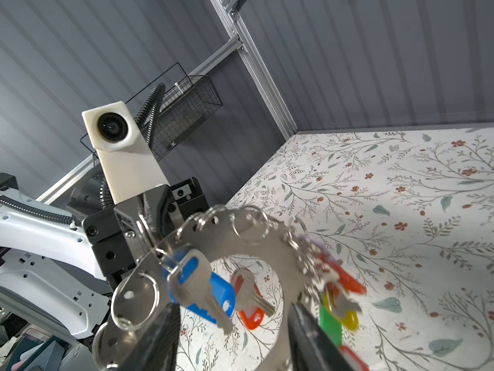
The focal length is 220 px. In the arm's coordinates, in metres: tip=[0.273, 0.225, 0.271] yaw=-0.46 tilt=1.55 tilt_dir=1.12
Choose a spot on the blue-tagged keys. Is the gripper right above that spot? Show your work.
Blue-tagged keys: at (196, 284)
Where the gripper would land: below the image
Error right in the image ≈ -0.016 m
Error up in the image ≈ 0.016 m
Image right, in the arm's axes = (cos(yaw), sin(yaw)) = (cos(-0.46), sin(-0.46)) = (0.896, -0.444)
Image up, in the arm's axes = (-sin(yaw), cos(yaw)) = (0.444, 0.896)
Move = error right × image right + error up × image up = -0.016 × (0.896, -0.444) + 0.016 × (0.444, 0.896) = (-0.007, 0.021) m
Target = tip + move = (0.273, 0.225) + (-0.007, 0.021) = (0.266, 0.246) m
Length of the move = √((-0.007)² + 0.021²) = 0.022 m
Lined up (within 0.02 m)? 0.022 ≥ 0.02, so no
